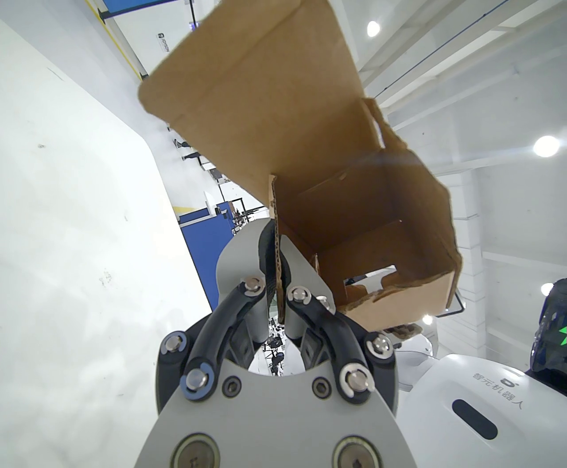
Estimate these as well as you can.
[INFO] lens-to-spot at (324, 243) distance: 7 inches.
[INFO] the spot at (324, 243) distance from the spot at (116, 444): 11 inches.
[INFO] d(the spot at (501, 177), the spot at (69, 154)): 210 inches.
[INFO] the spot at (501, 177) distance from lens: 134 inches.
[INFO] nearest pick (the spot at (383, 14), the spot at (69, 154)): The spot at (69, 154).
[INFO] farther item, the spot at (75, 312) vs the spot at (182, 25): The spot at (182, 25).
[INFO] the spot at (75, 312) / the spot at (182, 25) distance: 162 inches.
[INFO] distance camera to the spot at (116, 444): 7 inches.
